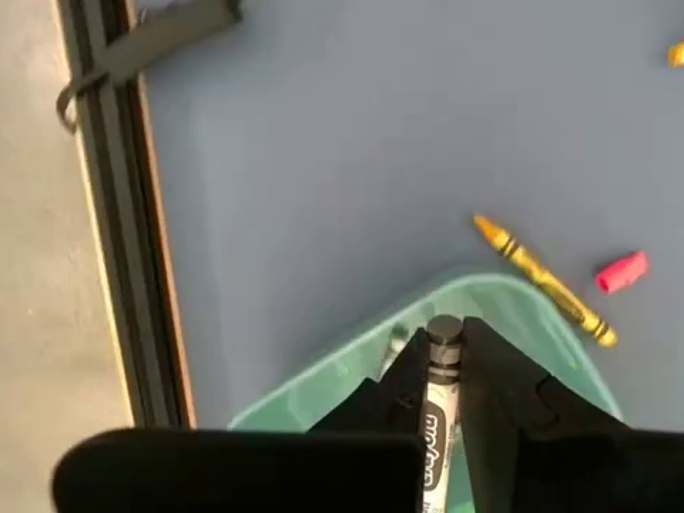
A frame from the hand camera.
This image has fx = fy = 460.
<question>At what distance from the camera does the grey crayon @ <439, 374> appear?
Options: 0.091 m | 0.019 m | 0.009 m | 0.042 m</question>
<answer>0.091 m</answer>
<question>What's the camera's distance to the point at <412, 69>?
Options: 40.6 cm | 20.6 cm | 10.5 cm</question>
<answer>20.6 cm</answer>
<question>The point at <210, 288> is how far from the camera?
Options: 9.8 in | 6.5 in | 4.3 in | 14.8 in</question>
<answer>9.8 in</answer>
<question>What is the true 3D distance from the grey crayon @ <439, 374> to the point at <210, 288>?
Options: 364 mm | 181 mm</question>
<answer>181 mm</answer>
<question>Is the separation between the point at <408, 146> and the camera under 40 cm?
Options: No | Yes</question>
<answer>Yes</answer>
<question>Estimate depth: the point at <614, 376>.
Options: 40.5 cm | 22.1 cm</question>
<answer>22.1 cm</answer>
